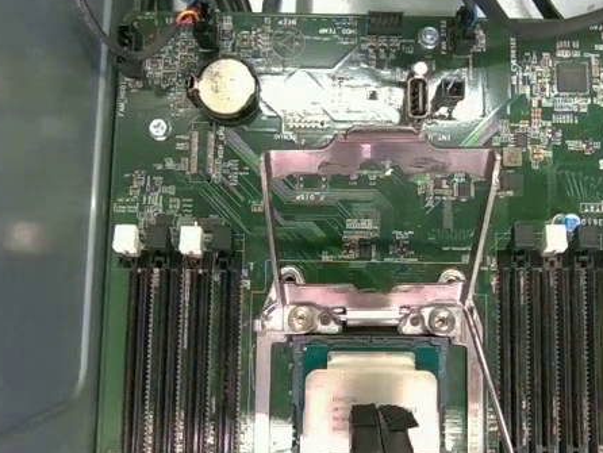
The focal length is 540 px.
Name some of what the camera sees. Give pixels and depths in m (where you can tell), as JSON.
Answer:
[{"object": "cpu", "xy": [368, 383], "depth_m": 0.171}, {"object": "cover", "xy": [383, 157]}]

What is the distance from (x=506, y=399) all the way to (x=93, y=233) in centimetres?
14.8

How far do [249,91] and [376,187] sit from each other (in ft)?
0.18

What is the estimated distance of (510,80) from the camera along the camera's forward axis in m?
0.19

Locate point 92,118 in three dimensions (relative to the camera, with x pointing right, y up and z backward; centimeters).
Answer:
(-6.9, 3.6, -18.4)

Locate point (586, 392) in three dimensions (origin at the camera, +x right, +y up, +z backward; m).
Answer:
(0.094, -0.055, -0.170)

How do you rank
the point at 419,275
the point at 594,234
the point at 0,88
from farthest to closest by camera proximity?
the point at 419,275 > the point at 594,234 > the point at 0,88

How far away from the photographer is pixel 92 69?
183 millimetres

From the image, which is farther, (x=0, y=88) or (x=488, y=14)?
(x=488, y=14)

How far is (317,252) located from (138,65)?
0.09m

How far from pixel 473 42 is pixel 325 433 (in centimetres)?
13.9

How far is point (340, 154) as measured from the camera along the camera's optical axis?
13.5 centimetres

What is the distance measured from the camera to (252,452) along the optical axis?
17.7 cm

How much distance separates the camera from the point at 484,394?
0.571ft

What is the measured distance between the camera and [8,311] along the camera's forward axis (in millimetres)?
140

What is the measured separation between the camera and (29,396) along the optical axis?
14.9cm

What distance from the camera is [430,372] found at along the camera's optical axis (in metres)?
0.17
